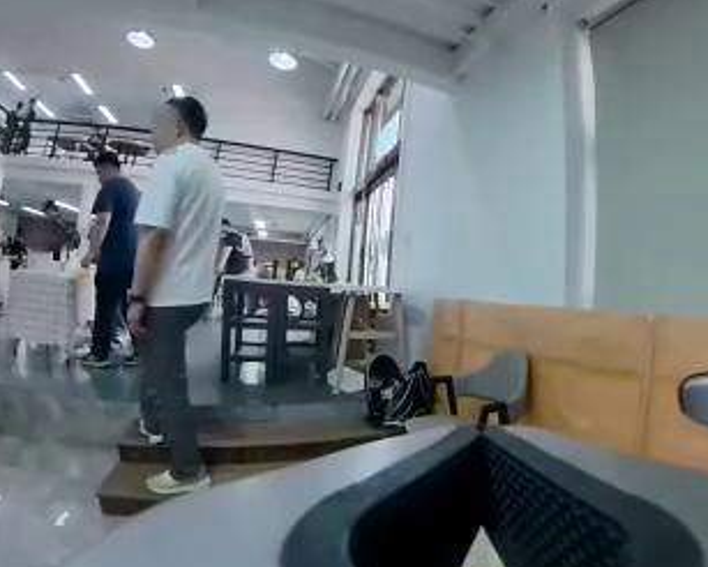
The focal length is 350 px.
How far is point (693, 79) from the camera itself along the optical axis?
77.0 cm

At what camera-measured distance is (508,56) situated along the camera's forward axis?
172.9 centimetres

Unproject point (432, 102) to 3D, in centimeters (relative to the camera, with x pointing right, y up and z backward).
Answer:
(62.7, 163.0, -281.5)

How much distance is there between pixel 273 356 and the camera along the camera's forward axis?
2782 mm

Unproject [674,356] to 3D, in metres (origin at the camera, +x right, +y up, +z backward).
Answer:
(0.970, -0.265, -0.772)

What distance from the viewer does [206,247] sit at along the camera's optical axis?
1.503 metres

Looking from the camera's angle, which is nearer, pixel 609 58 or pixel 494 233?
pixel 609 58

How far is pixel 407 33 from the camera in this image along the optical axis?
2.184 m

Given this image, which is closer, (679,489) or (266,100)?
(679,489)

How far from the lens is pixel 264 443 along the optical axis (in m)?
1.925

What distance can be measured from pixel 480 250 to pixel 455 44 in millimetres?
1640

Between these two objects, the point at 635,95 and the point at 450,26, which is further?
the point at 450,26

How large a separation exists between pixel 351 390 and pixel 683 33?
291.0cm

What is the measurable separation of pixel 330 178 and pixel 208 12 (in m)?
4.884

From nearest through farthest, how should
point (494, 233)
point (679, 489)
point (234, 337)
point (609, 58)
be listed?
point (679, 489)
point (609, 58)
point (494, 233)
point (234, 337)

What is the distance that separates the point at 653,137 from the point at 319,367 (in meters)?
2.775

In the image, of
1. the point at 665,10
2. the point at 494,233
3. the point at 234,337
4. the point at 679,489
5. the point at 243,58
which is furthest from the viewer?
the point at 243,58

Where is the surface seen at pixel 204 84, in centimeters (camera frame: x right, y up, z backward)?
(-300.3, 356.7, -606.3)

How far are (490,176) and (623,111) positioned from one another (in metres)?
0.881

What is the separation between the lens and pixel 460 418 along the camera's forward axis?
164.6 cm

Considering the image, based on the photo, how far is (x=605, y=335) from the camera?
1.049 m

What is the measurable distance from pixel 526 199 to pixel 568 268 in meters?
0.462

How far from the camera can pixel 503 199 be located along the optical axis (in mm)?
1753
